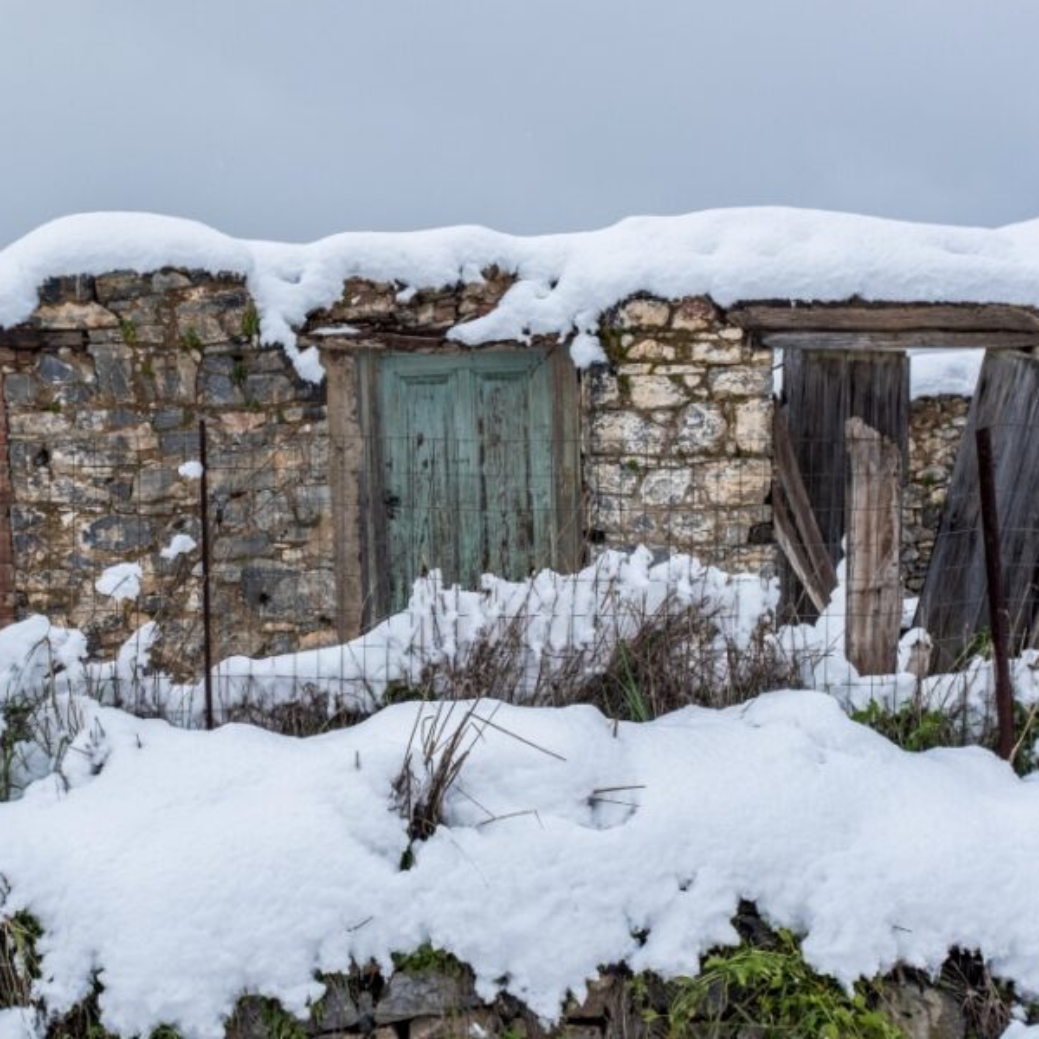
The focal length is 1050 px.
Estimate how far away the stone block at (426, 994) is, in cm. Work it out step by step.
Edge pixels: (372, 1015), (479, 1000)
Actual span ~ 28.4 cm
Apparent span = sqrt((479 - 372)**2 + (1015 - 1000)**2) = 108 px
Depth = focal length * actual span / apparent span = 1050 * 28.4 / 108 = 276.1 cm
